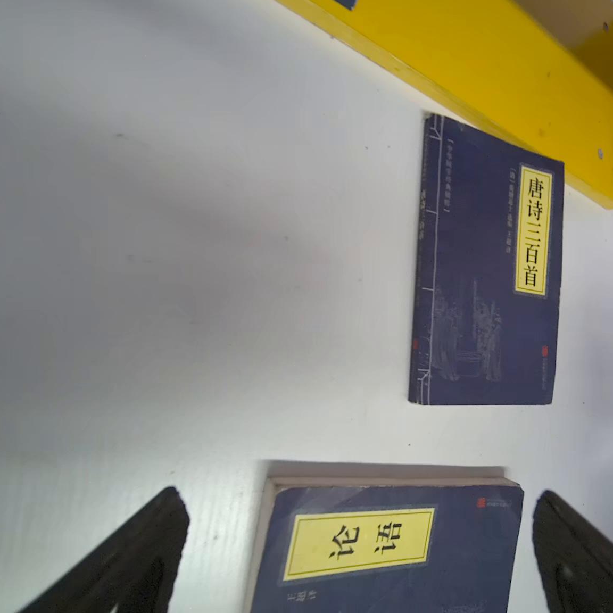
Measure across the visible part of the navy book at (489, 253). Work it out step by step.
Actual size ≈ 18.7 cm
Edges: (481, 404), (496, 138)
Size in the image = √((496 - 481)² + (404 - 138)²) = 266 px
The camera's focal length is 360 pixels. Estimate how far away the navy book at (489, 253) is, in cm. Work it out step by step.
Distance = focal length · actual size / size in the image = 360 · 18.7 / 266 = 25.3 cm
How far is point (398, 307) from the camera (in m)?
0.23
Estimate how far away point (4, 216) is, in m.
0.14
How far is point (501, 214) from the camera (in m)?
0.28
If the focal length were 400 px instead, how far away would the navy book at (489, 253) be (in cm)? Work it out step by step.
Distance = focal length · actual size / size in the image = 400 · 18.7 / 266 = 28.1 cm
